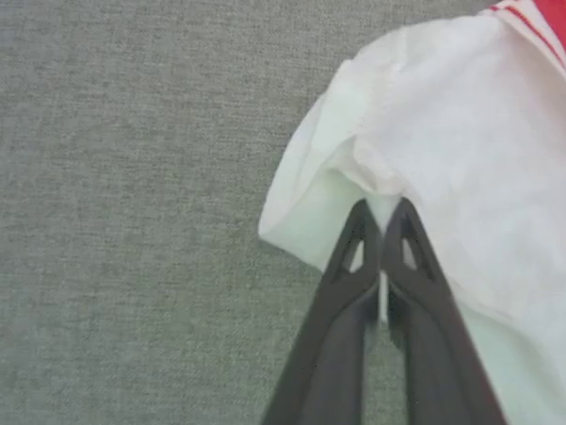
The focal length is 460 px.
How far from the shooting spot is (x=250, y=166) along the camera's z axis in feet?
0.47

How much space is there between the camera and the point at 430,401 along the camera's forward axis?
0.06 meters

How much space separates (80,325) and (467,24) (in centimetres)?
14.3

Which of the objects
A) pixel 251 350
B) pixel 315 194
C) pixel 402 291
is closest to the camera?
pixel 402 291

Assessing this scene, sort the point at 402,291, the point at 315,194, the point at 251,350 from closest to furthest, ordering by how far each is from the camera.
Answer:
1. the point at 402,291
2. the point at 315,194
3. the point at 251,350

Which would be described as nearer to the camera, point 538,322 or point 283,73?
point 538,322

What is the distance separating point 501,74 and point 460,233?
0.05m

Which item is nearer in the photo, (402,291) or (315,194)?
(402,291)

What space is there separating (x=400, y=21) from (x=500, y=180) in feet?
0.21

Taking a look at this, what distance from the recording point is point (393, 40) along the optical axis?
13.1 cm

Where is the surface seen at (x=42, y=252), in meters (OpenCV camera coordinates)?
(-0.068, 0.011, 0.146)

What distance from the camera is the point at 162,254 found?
14.2 cm

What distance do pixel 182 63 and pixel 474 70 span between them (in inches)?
3.62

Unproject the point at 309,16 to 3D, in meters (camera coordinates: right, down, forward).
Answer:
(0.009, -0.065, 0.150)

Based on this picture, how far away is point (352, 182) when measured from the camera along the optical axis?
4.26 inches

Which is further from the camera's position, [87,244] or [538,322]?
[87,244]

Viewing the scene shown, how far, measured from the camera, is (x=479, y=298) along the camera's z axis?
12.1 cm

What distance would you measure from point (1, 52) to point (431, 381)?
162mm

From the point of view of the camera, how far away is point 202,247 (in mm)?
142

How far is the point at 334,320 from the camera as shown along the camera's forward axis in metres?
0.07

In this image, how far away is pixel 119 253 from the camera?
0.471 ft

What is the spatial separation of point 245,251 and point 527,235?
0.08m

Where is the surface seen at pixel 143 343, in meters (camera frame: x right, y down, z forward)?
(-0.038, 0.037, 0.140)
